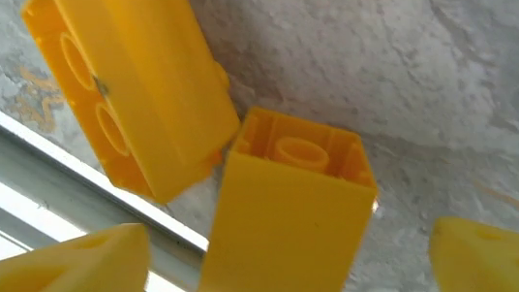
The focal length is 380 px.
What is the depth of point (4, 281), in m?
0.067
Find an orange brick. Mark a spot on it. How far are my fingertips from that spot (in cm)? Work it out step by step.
Where the fingertips would meet: pixel (289, 237), depth ≈ 9.3 cm
Orange brick: pixel (293, 220), depth ≈ 7.9 cm
Ahead = object depth - fingertip depth = 7.9 - 9.3 = -1.4 cm
Right of the fingertips ≈ 0.1 cm
Down from the fingertips ≈ -0.9 cm
Straight-line distance = √(ahead² + right² + down²) = √((-1.4)² + 0.1² + (-0.9)²) = 1.7 cm
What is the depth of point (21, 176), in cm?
11.7
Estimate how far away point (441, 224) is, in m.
0.090
